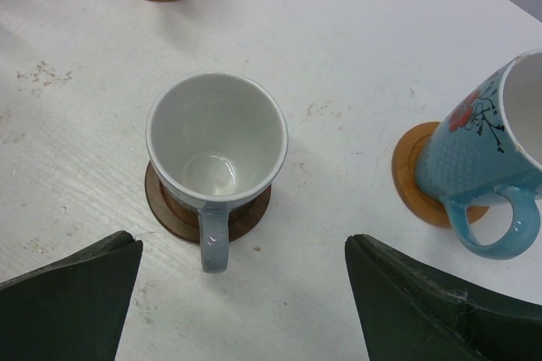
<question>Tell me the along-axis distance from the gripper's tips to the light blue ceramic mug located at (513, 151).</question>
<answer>about 56 mm</answer>
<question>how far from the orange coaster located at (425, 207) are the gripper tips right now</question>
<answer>about 194 mm</answer>
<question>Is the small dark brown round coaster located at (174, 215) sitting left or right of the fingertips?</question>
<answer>left</answer>
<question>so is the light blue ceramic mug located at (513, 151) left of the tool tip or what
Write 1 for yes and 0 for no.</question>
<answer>0</answer>
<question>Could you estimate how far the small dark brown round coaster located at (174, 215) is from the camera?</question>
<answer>about 248 mm</answer>
